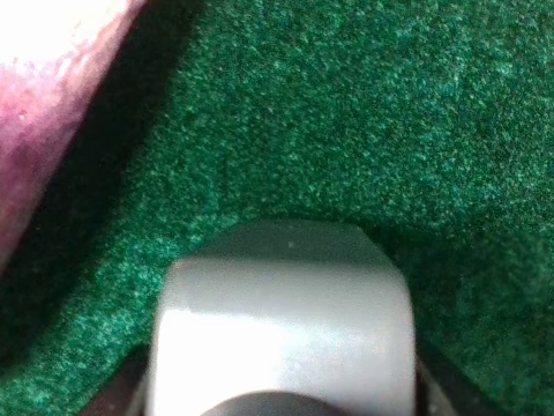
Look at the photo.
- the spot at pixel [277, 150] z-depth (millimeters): 195
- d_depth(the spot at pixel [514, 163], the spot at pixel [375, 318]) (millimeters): 104
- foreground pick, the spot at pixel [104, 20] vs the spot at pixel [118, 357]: spot at pixel [104, 20]
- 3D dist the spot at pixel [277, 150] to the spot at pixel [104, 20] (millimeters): 59
